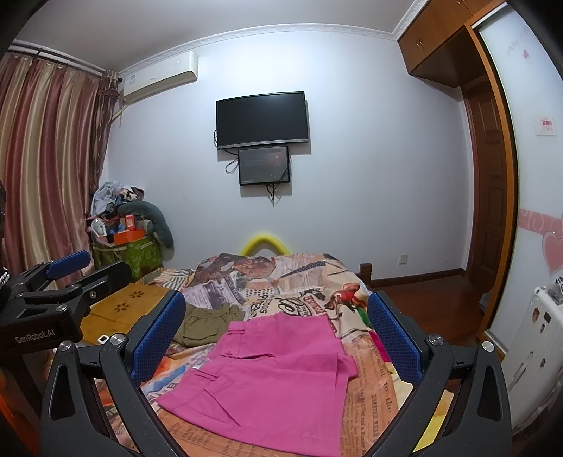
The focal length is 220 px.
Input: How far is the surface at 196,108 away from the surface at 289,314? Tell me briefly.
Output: Looks like 1.80 m.
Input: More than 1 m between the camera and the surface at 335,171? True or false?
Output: True.
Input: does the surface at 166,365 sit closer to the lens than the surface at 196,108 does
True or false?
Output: True.
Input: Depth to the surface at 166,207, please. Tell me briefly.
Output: Approximately 1.79 m.
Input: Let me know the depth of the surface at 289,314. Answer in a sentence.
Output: It's roughly 0.62 m from the lens.
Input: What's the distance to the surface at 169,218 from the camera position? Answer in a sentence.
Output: Its depth is about 1.81 m.
